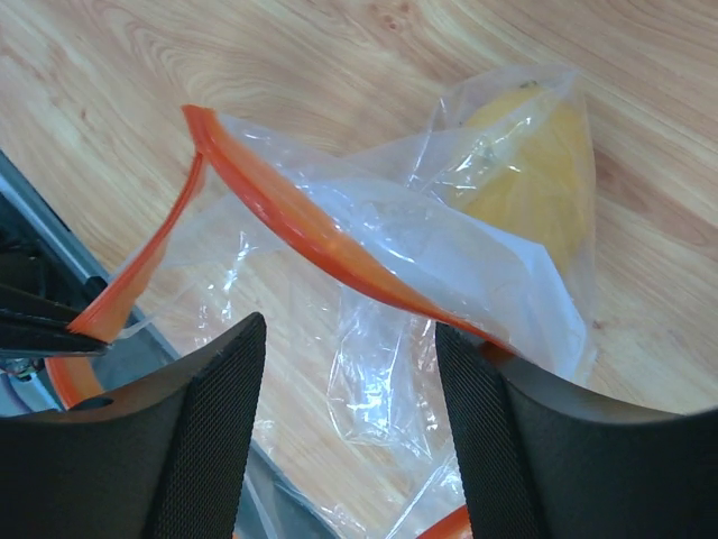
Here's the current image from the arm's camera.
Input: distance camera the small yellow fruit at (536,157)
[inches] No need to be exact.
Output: 7
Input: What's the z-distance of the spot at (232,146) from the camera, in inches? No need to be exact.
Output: 4
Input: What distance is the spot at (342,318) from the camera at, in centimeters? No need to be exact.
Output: 27
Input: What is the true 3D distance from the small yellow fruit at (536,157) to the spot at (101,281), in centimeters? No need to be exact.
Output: 34
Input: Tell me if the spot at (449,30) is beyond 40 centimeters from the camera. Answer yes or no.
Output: no
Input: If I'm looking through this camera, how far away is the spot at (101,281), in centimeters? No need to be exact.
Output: 36
